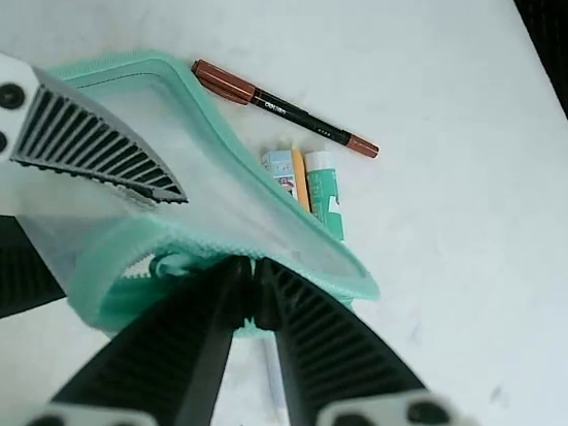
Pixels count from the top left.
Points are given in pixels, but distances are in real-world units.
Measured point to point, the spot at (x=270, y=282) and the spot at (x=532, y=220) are 31 centimeters apart.
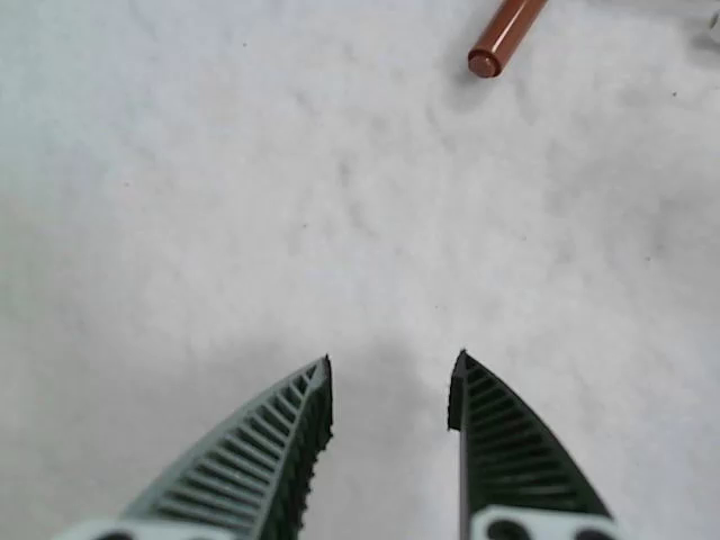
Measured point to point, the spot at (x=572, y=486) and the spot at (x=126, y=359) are 12 centimeters apart.
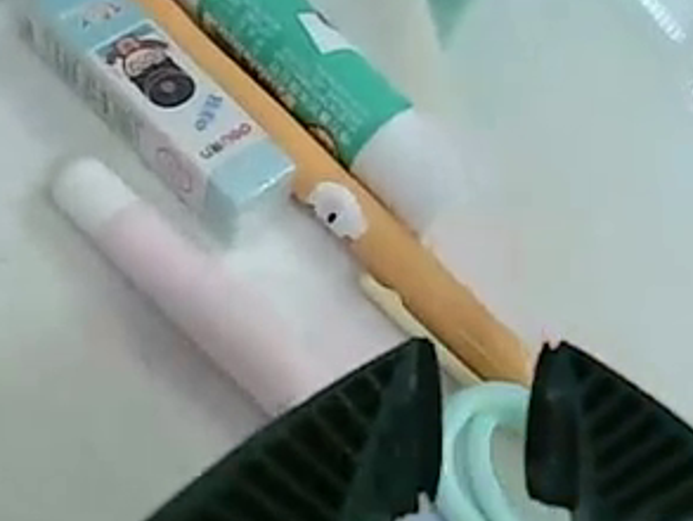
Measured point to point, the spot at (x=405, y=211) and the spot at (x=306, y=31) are 4 centimeters apart.
